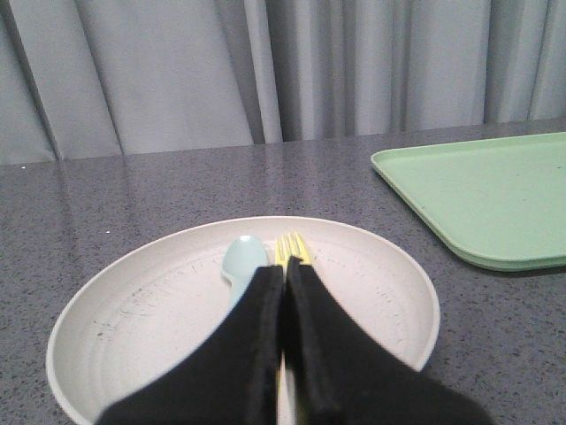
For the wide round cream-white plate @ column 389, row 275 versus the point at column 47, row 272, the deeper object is the point at column 47, row 272.
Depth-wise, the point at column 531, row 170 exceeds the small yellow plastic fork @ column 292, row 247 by 132 mm.
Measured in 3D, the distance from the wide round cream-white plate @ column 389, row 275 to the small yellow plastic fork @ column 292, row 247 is 75 mm.
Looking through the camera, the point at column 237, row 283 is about 280 mm away.
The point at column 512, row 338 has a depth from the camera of 230 mm.
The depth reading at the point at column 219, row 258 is 318 mm.
